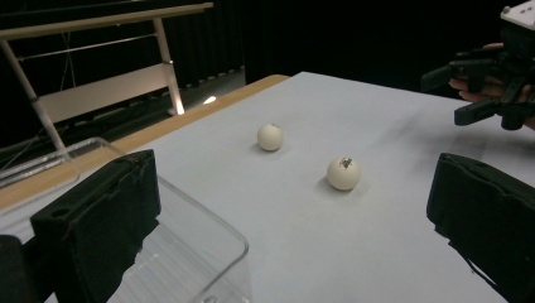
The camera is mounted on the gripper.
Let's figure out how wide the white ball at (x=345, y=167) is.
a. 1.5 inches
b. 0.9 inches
a. 1.5 inches

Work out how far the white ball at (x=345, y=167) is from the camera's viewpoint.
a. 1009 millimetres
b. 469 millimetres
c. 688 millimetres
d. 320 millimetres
d. 320 millimetres

